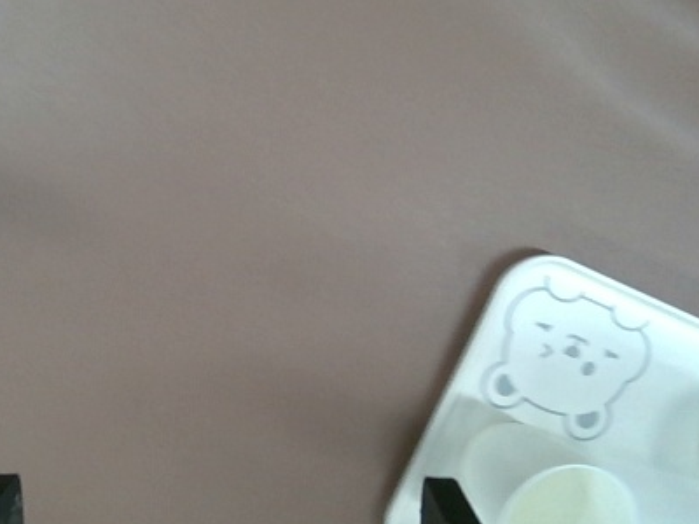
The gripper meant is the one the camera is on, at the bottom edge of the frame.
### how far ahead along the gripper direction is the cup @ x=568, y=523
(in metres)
0.203 metres.

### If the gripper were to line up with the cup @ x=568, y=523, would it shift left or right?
Right.

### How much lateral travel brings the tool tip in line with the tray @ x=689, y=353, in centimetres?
28.8 centimetres to the right.

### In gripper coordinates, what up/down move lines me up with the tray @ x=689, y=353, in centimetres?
2.5 centimetres down.

